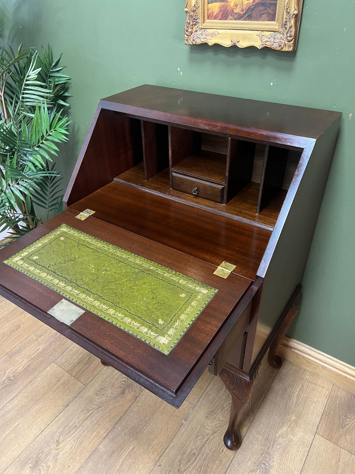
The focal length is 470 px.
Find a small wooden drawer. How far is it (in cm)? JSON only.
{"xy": [198, 187], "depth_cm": 144.3}
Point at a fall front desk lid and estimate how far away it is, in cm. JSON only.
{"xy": [115, 284], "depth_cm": 118.1}
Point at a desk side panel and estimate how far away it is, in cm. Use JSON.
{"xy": [293, 238], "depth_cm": 129.0}
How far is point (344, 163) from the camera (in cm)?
138.2
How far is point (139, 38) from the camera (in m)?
1.59
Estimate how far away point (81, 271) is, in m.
1.22
